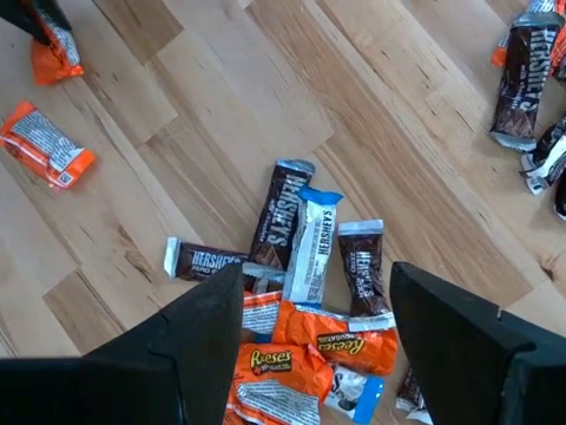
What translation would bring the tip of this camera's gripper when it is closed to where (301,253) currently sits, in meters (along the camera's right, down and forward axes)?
(0.001, 0.009, 0.152)

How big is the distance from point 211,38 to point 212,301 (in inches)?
10.48

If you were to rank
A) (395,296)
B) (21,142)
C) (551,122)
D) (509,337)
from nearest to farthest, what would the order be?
(509,337) → (395,296) → (551,122) → (21,142)

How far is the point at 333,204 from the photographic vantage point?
0.879 ft

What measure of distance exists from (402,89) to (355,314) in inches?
6.44

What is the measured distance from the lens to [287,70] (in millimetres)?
286

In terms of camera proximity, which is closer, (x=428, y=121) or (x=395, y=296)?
(x=395, y=296)

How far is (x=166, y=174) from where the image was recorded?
29.5 cm

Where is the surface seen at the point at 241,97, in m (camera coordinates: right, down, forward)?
(-0.031, -0.087, 0.290)

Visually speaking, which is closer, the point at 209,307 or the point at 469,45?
the point at 209,307

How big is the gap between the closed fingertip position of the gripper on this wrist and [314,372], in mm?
155

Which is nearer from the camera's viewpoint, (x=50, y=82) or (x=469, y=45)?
(x=469, y=45)

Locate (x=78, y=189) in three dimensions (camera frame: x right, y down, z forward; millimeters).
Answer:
(-162, -18, 304)

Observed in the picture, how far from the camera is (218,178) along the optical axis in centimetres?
29.0

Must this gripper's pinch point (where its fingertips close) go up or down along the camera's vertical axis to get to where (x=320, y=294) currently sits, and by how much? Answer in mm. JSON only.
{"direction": "down", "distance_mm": 38}

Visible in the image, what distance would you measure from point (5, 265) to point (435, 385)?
0.345 meters

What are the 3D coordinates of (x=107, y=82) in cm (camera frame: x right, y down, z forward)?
(-13.9, -10.3, 30.4)

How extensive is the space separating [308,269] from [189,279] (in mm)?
89

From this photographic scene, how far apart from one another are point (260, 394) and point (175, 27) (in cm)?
27.7

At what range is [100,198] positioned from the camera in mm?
301

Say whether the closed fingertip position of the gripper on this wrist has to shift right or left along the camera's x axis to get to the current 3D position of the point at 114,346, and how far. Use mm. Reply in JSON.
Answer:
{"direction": "left", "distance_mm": 39}

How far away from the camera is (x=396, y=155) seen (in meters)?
0.274

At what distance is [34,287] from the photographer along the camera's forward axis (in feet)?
1.003

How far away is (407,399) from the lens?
0.859 feet

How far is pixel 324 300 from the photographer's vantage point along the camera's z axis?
27.5cm

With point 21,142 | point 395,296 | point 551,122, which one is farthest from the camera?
point 21,142

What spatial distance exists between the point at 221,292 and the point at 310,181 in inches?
8.02
